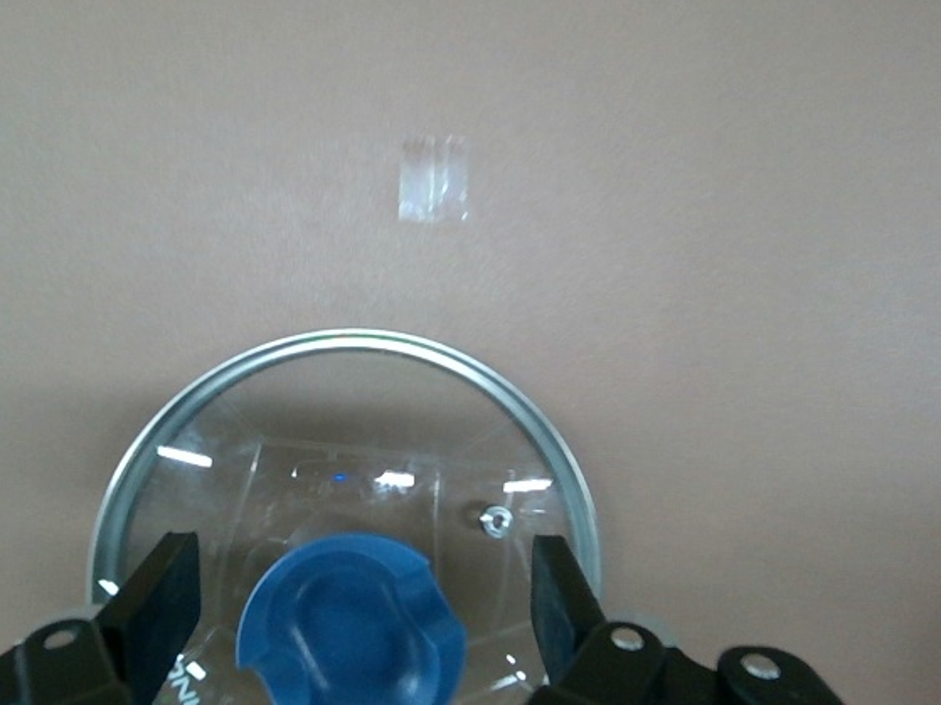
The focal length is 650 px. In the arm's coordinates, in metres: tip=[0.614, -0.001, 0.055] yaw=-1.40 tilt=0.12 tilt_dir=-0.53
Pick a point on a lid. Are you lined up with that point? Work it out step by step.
Lid: pixel (322, 434)
Spot straight below the gripper: (366, 541)
Offset right in the image ≈ -0.014 m
Offset up in the image ≈ 0.020 m
Image right, in the arm's axes = (cos(yaw), sin(yaw)) = (cos(-1.40), sin(-1.40)) = (0.170, -0.985)
Image up, in the arm's axes = (-sin(yaw), cos(yaw)) = (0.985, 0.170)
Move = offset right × image right + offset up × image up = -0.014 × (0.170, -0.985) + 0.020 × (0.985, 0.170) = (0.017, 0.017) m
Target = tip + move = (0.614, -0.001) + (0.017, 0.017) = (0.631, 0.016) m
Distance to move = √(0.017² + 0.017²) = 0.024 m
Lined up (within 0.02 m)? 0.024 ≥ 0.02, so no
